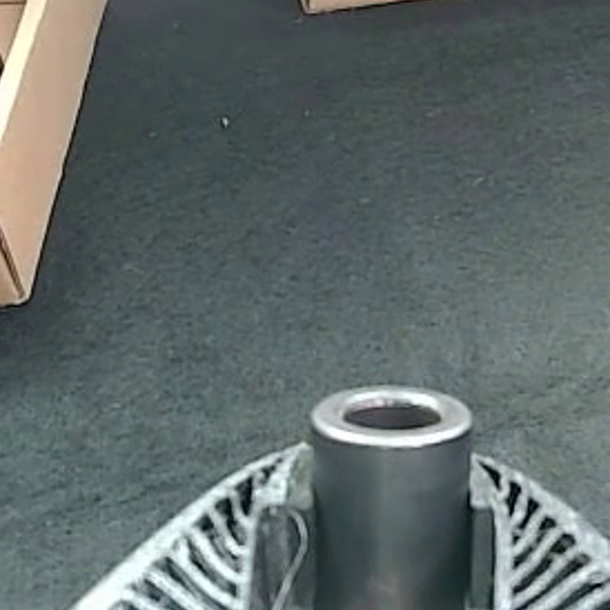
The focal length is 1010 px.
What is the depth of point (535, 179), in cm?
30.2
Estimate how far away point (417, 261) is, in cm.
28.1
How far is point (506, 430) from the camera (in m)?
0.24
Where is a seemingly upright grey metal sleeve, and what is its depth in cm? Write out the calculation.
Pixel: (390, 568)
Edges: (317, 555), (468, 555)
Apparent span = 468 − 317 = 151 px
Real span ≈ 1.8 cm
Distance from the camera = focal length × real span / apparent span = 1010 × 1.8 / 151 = 12.0 cm
